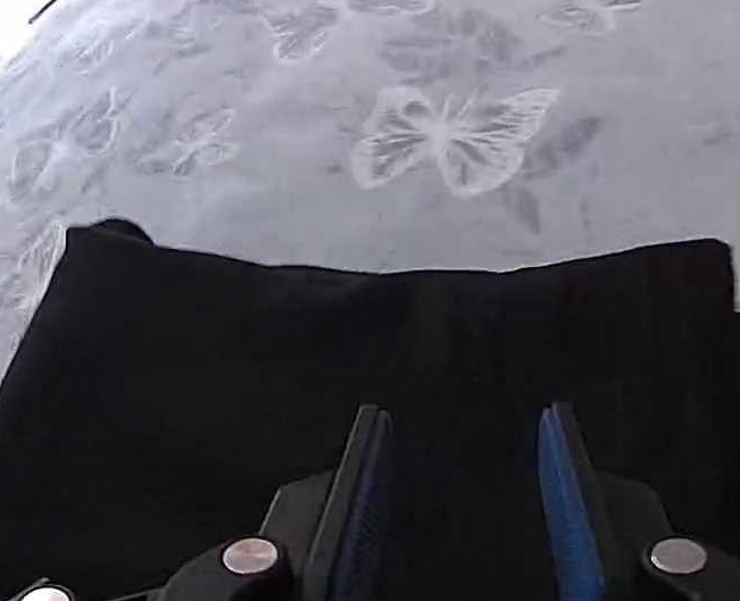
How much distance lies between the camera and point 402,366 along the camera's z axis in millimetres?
220

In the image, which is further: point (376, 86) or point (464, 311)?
point (376, 86)

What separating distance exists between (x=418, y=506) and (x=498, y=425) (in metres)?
0.033

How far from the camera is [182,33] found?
0.603m

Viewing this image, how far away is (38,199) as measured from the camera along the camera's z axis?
0.491 m

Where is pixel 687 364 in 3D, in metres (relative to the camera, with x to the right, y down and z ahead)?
(0.090, 0.020, 0.187)

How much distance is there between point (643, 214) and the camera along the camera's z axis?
28.3 centimetres

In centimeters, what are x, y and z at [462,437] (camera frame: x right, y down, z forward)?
(2.6, 4.0, 20.0)

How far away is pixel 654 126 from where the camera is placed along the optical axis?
313 mm

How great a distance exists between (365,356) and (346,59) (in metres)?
0.295

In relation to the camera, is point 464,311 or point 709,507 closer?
point 709,507

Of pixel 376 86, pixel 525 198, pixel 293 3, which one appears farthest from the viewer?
pixel 293 3

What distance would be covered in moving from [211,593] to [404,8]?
1.588 ft

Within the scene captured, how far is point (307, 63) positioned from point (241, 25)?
5.13 inches

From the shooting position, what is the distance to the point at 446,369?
0.214 m

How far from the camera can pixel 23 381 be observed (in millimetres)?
269

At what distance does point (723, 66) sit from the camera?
32.3 centimetres

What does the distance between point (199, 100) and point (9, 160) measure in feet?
0.702

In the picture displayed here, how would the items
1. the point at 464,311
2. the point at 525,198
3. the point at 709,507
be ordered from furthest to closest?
the point at 525,198 > the point at 464,311 > the point at 709,507

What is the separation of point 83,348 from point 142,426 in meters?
0.053

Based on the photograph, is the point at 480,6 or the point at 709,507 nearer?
the point at 709,507

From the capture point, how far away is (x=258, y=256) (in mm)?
353

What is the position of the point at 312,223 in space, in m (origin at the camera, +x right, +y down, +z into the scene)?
(-0.030, -0.039, 0.357)
